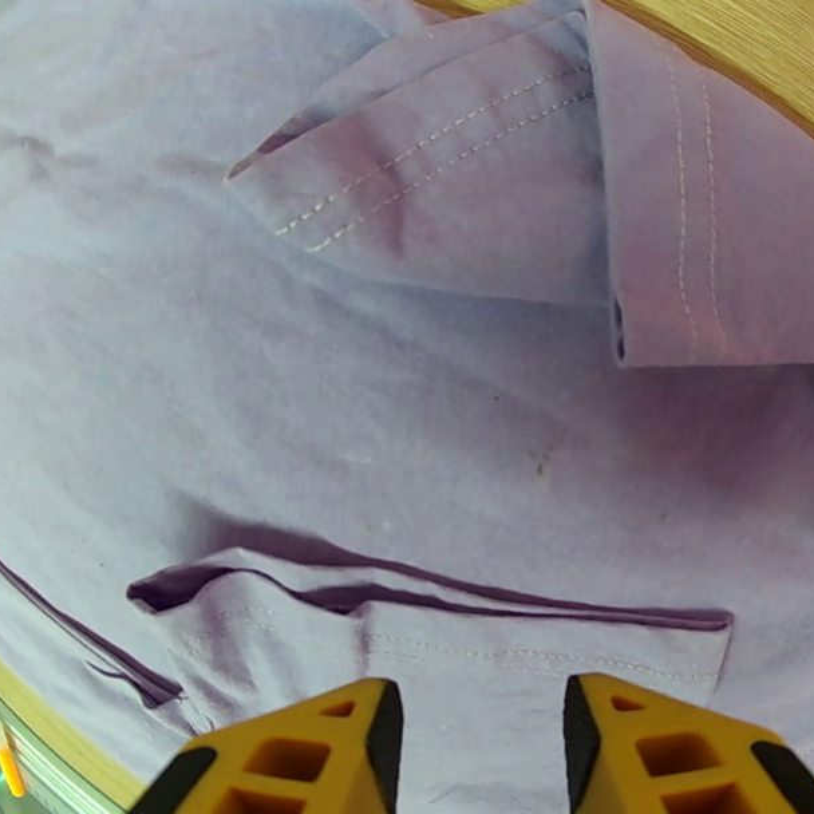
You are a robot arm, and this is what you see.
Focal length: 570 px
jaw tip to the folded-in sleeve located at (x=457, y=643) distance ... 6cm
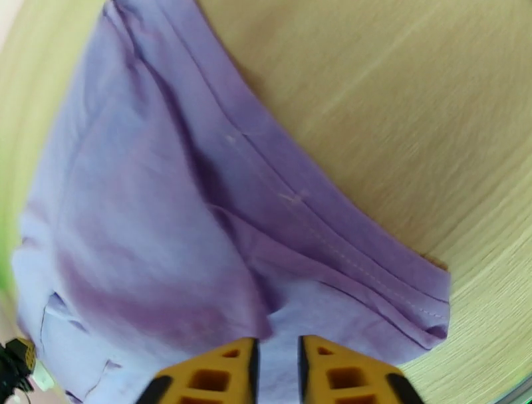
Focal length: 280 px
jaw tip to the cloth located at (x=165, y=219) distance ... 8cm
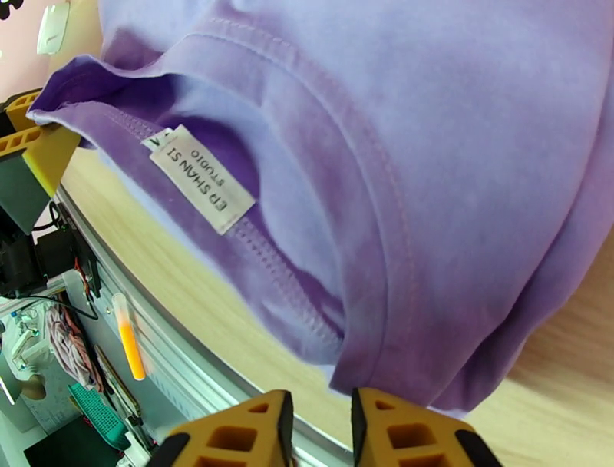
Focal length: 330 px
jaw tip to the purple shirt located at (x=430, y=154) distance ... 8cm
